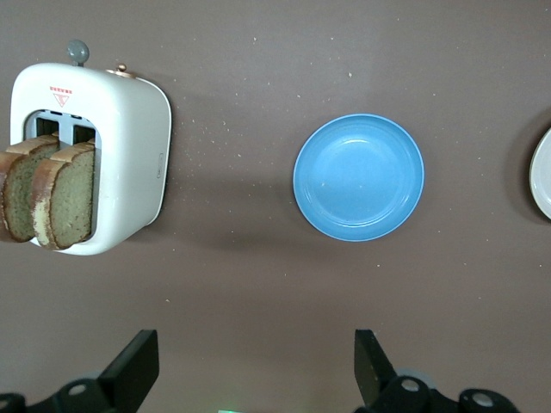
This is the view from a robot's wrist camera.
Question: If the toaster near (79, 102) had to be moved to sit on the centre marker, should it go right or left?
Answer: Right

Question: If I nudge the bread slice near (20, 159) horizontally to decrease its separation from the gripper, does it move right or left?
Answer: Right

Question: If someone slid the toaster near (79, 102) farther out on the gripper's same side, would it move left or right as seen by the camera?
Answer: Left

